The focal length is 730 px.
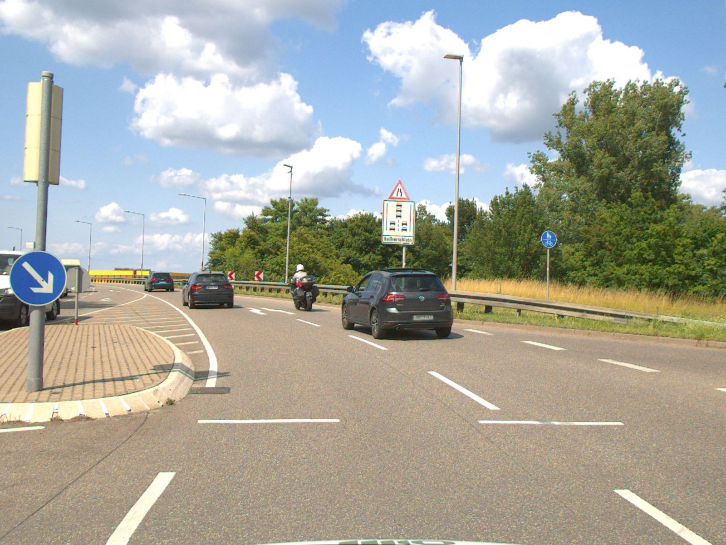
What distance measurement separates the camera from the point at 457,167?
24805 millimetres

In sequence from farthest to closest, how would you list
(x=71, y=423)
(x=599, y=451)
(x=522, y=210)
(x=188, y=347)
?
(x=522, y=210) → (x=188, y=347) → (x=71, y=423) → (x=599, y=451)

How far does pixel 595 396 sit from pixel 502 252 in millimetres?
61673

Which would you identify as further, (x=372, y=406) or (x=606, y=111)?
(x=606, y=111)

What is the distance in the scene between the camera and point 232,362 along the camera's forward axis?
12.3 m

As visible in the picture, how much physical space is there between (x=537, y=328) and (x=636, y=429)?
10.7 m

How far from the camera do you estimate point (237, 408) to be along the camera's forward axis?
8.16 meters

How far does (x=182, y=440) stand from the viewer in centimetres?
651

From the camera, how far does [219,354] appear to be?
1336 cm

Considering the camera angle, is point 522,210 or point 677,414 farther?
point 522,210

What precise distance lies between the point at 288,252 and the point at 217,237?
15.6 m

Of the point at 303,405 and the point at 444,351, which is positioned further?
the point at 444,351

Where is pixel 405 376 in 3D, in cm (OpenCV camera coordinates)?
(62, 144, 1069)

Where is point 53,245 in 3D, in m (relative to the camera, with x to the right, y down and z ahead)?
(-3.62, -0.30, 8.54)

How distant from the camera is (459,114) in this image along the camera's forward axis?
983 inches

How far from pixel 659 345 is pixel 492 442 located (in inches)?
367

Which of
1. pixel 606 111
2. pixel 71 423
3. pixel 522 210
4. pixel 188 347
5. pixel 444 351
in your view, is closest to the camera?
pixel 71 423

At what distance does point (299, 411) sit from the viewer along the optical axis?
7899mm

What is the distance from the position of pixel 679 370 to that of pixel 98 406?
8305 millimetres

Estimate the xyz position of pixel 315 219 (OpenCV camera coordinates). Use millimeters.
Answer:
(-4759, -5089, 73266)

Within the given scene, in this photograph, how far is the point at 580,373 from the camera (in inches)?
433

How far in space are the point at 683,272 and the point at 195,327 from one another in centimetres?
5302

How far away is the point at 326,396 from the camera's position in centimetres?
888
